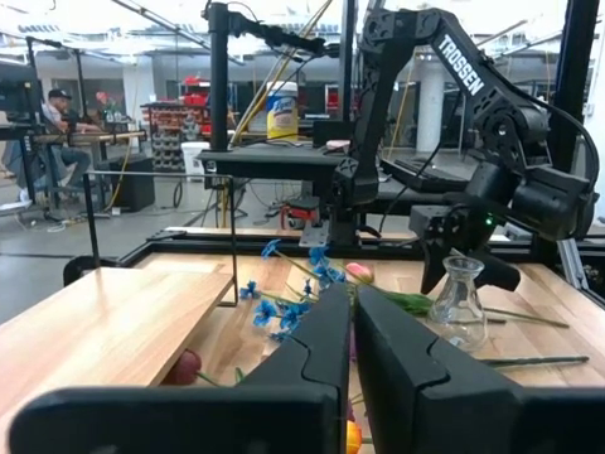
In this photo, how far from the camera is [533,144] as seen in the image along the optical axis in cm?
47.3

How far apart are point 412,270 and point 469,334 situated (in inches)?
12.68

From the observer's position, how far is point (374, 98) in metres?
0.630

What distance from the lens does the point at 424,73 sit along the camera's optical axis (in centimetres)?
340.0

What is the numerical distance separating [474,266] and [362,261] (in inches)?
14.99

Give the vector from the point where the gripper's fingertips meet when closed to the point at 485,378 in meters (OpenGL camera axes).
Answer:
(0.013, -0.002, 0.051)

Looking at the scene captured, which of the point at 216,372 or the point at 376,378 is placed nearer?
the point at 376,378

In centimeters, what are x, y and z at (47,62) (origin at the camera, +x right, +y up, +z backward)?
(-281.0, 181.3, -456.0)

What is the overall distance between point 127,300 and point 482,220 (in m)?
0.470

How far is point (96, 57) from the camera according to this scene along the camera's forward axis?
4.639 meters

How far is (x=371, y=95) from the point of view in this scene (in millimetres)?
630

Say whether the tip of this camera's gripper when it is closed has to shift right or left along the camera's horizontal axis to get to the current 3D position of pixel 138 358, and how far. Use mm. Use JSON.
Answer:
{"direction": "left", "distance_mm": 181}

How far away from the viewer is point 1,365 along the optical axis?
403mm

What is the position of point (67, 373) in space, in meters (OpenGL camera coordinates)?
(-0.224, -0.140, -0.392)

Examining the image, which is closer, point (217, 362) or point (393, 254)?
point (217, 362)

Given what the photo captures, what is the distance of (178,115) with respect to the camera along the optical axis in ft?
14.980

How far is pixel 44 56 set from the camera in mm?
4548

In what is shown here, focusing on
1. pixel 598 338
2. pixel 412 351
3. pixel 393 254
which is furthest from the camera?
pixel 393 254

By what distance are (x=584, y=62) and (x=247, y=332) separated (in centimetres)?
71.2

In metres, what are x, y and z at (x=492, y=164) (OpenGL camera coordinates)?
(0.235, 0.077, -0.496)

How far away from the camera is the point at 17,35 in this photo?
442.5 cm

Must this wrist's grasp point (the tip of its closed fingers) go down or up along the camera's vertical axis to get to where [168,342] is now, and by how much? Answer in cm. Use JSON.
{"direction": "down", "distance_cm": 10.5}

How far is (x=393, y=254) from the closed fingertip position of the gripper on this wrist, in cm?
80.1

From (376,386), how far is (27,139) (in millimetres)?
4624

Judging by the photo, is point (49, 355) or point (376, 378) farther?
point (49, 355)

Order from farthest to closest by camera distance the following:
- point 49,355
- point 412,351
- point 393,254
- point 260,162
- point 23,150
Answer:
point 23,150, point 260,162, point 393,254, point 49,355, point 412,351

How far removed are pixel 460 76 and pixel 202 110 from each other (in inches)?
174.30
